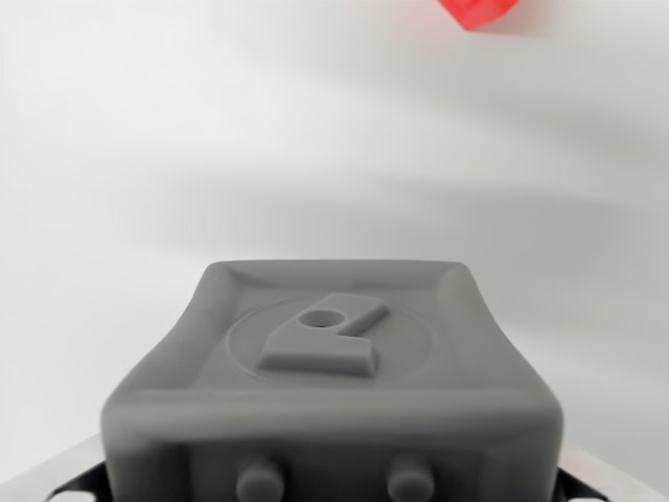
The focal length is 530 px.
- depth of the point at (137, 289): 24.3 centimetres
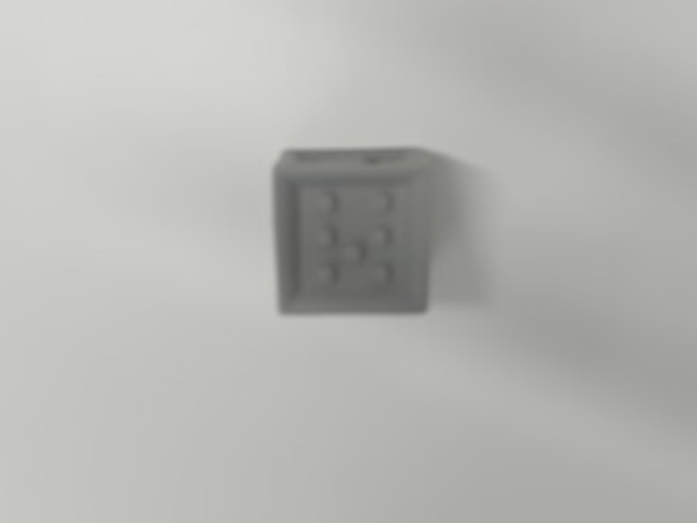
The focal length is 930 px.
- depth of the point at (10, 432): 40.1 centimetres
